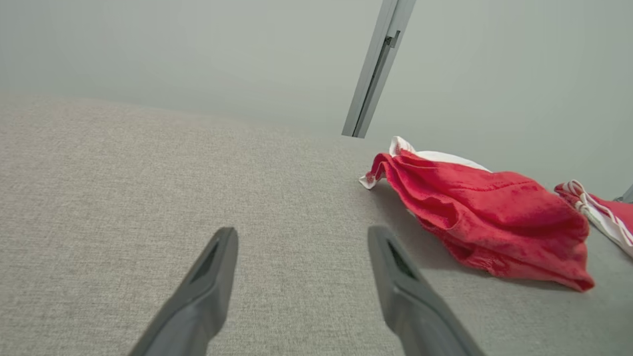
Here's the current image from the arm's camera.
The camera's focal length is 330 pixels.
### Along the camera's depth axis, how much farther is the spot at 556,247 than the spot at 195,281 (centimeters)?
About 19.0 cm

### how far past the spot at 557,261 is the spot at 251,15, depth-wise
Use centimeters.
About 40.5 cm

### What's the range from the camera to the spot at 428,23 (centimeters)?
About 75.1 cm

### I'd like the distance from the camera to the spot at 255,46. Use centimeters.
About 70.1 cm

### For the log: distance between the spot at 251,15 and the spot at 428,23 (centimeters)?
About 38.1 cm

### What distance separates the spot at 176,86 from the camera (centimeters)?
About 71.1 cm

